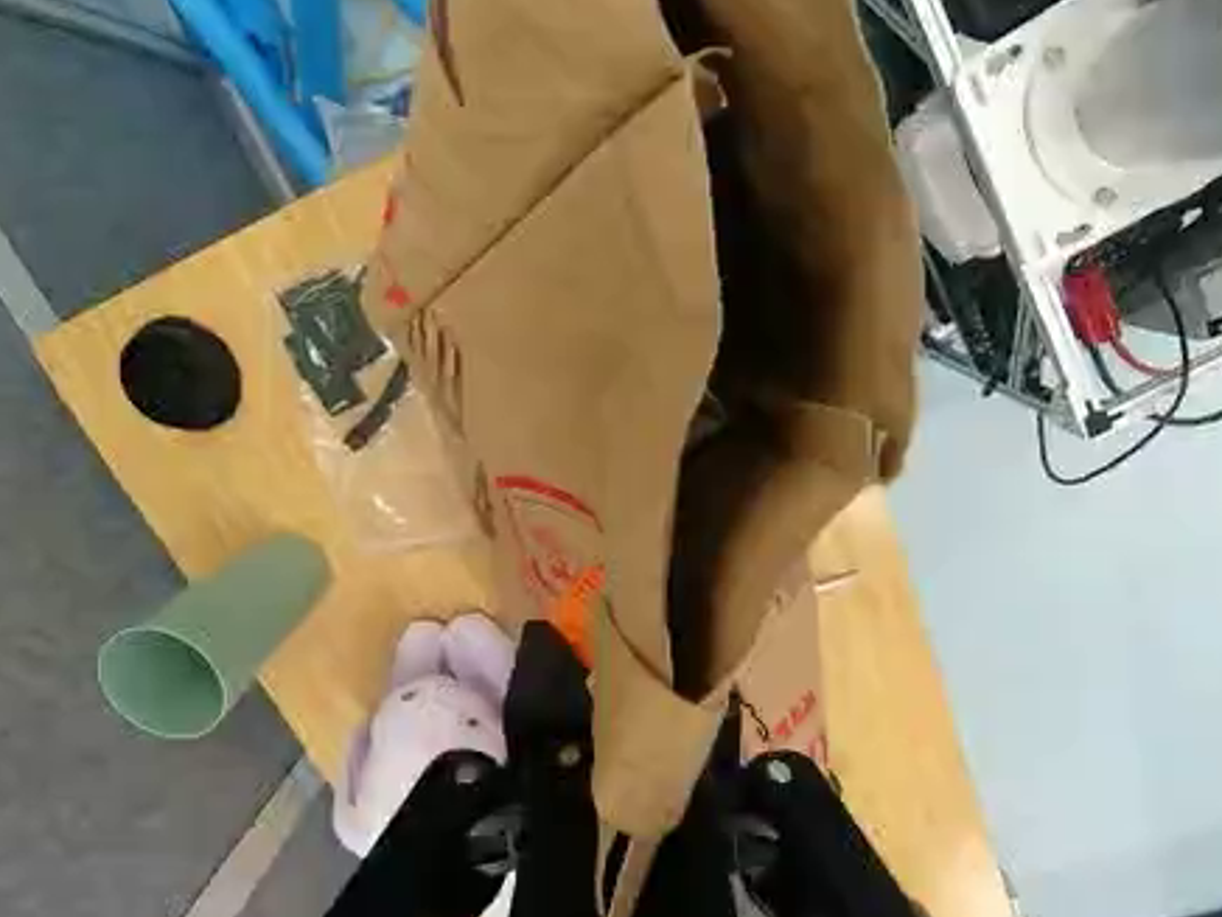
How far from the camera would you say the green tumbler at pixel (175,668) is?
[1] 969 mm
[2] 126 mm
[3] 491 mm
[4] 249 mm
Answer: 3
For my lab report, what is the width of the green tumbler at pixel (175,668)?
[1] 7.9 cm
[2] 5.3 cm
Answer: 1
